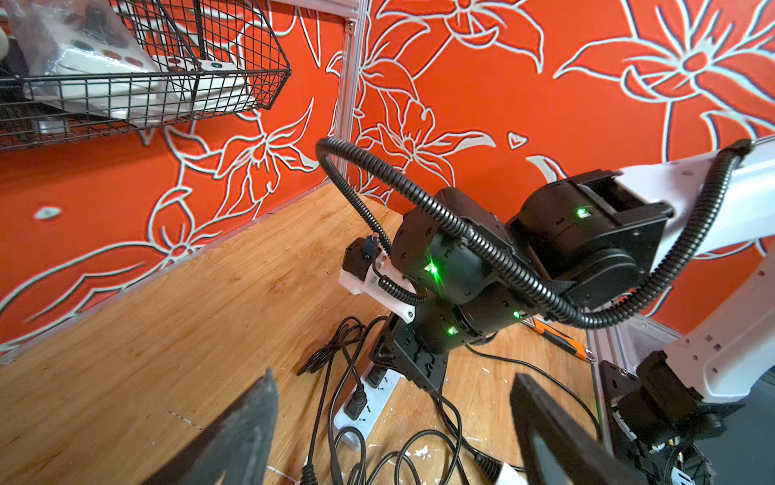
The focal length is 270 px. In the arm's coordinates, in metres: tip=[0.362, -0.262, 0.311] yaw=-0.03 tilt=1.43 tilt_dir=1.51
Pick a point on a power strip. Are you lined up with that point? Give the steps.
Power strip: at (378, 396)
Spot straight below the gripper: below the image
Gap right in the image ≈ 0.034 m
Gap up in the image ≈ 0.129 m
Image right, in the arm's axes = (cos(yaw), sin(yaw)) = (cos(-0.03), sin(-0.03)) = (1.000, -0.030)
Image up, in the arm's axes = (-sin(yaw), cos(yaw)) = (0.030, 1.000)
Move = gap right * image right + gap up * image up = 0.034 * (1.000, -0.030) + 0.129 * (0.030, 1.000) = (0.038, 0.128) m
Target = tip + move = (0.362, -0.262) + (0.038, 0.128) = (0.400, -0.134) m
Length of the move = sqrt(0.038^2 + 0.128^2) = 0.134 m
Lined up (within 0.02 m)? 0.134 >= 0.02, so no
